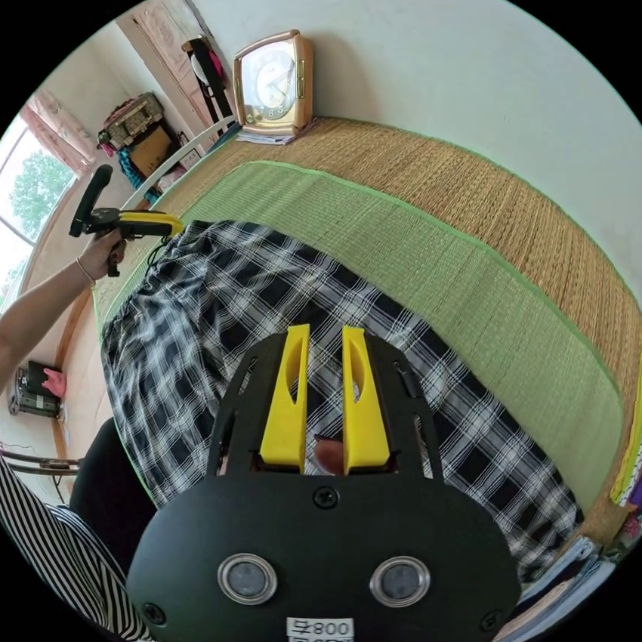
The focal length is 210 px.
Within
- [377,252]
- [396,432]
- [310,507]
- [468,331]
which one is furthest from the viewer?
[377,252]

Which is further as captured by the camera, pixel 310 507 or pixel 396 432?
pixel 396 432

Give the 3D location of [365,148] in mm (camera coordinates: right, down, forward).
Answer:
(85, -343, 334)

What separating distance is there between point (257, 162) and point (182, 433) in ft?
1.825

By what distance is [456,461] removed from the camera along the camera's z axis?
156 millimetres

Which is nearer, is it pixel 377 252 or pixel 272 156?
pixel 377 252

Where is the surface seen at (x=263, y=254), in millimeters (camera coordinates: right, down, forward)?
(-83, -97, 292)

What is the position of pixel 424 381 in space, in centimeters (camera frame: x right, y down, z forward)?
(10.3, 6.0, 19.0)

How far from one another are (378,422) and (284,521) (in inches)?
1.73

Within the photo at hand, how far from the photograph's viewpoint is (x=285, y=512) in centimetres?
3.8

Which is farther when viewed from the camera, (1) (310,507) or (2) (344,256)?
(2) (344,256)

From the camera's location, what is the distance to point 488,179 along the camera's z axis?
0.250 metres

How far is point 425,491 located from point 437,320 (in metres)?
0.199

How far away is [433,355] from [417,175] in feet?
0.966

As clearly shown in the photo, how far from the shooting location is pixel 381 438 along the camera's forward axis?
61 millimetres

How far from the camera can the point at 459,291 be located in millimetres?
210

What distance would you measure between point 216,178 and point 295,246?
37.8cm

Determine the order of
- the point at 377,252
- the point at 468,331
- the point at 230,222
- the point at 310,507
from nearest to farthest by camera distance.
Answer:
the point at 310,507 < the point at 468,331 < the point at 377,252 < the point at 230,222

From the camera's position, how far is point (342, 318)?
0.232 meters

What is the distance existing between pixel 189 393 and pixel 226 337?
3.69 inches

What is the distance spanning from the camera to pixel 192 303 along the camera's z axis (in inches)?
11.50

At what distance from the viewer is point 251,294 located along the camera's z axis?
0.271 meters

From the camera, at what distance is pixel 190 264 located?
0.325 m
